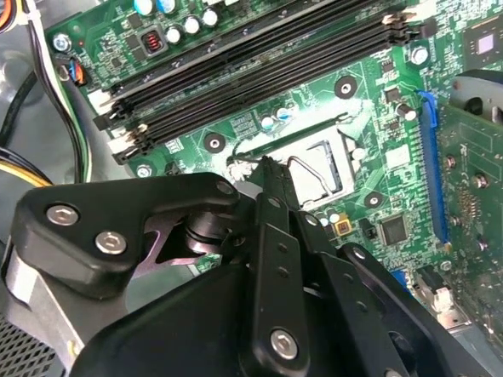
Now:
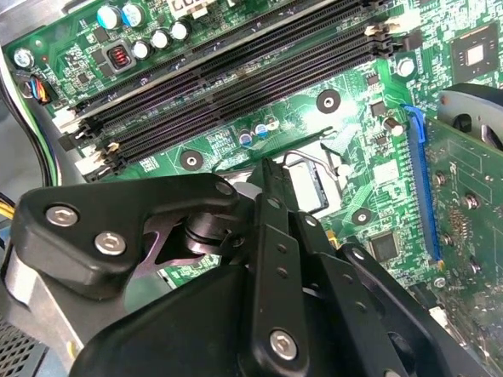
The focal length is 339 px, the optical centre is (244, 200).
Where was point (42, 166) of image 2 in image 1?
[74, 145]
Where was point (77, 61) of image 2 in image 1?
[112, 46]
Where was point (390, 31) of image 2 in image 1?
[407, 20]
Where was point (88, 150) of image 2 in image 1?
[117, 131]
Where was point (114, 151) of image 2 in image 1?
[143, 132]
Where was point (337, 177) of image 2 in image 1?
[351, 161]
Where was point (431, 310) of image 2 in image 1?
[438, 290]
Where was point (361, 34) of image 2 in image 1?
[379, 23]
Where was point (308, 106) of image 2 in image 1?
[326, 92]
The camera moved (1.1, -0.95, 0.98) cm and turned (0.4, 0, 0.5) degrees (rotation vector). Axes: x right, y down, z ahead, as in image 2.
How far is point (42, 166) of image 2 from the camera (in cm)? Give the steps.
In image 1: (74, 145)
Lens distortion: small
With the camera's turn undone = (74, 145) rotated by (-0.4, 0, -0.5) degrees = (74, 149)
Parallax in x = 74 − 42 = 32 px
Pixels from centre = 74 − 244 = -170 px
Depth = (focal length × move right − pixels from centre × move ahead) ÷ parallax = (339 × 1.1 − (-170) × 0.98) ÷ 32 = (372.9 − (-166.6)) ÷ 32 = 539.5 ÷ 32 = 16.9 cm
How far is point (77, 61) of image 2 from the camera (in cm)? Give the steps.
In image 1: (112, 46)
Lens distortion: small
With the camera's turn undone = (112, 46) rotated by (-0.4, 0, -0.5) degrees = (111, 50)
Parallax in x = 111 − 77 = 34 px
Pixels from centre = 111 − 244 = -133 px
Depth = (focal length × move right − pixels from centre × move ahead) ÷ parallax = (339 × 1.1 − (-133) × 0.98) ÷ 34 = (372.9 − (-130.34)) ÷ 34 = 503.24 ÷ 34 = 14.8 cm
